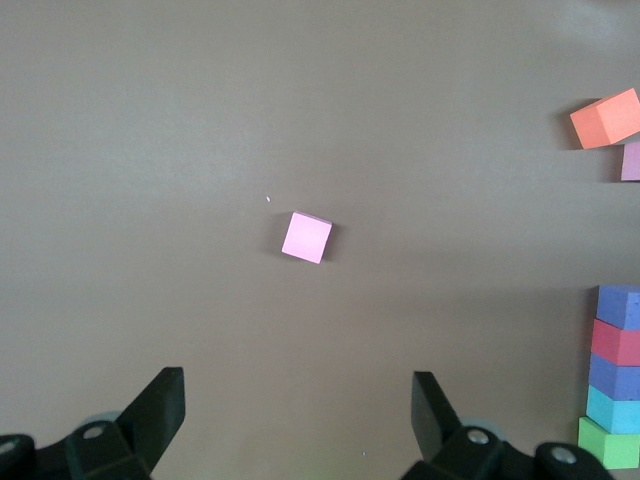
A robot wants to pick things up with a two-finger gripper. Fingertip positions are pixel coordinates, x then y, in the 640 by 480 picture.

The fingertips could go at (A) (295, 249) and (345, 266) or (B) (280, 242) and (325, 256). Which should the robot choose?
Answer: B

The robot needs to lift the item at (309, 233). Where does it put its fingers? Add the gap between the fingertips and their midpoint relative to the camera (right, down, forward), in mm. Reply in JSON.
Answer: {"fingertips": [[282, 228], [331, 243]], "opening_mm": 80, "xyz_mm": [-25, -13, 612]}

